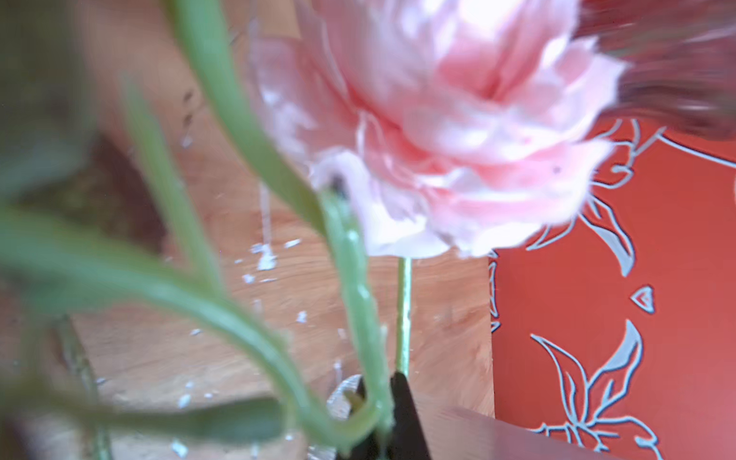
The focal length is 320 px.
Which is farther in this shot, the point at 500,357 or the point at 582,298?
the point at 500,357

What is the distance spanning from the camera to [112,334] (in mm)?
122

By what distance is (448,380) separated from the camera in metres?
0.416

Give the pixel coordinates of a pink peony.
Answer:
(435,104)

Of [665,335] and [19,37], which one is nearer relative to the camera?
[19,37]

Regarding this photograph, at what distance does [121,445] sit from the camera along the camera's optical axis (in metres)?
0.125

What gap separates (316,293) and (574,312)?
60.5 centimetres

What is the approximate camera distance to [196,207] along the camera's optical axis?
0.147 meters

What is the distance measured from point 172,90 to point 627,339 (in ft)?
2.433

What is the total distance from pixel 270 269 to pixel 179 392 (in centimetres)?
6.4

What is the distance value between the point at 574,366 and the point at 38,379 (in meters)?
0.739

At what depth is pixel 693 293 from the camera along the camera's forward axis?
52.5cm

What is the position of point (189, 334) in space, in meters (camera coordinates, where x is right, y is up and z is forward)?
(-0.077, -0.042, 0.145)

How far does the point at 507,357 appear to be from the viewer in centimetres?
68.3

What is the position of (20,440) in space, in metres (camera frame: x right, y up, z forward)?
(-0.103, -0.058, 0.103)

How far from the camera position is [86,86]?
11.4 centimetres

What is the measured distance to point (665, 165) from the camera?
0.551 m

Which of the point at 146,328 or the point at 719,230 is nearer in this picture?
the point at 146,328
